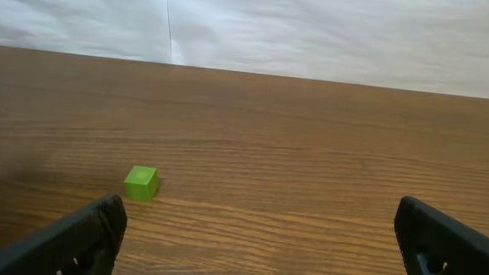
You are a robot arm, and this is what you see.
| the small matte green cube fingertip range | 237 millimeters |
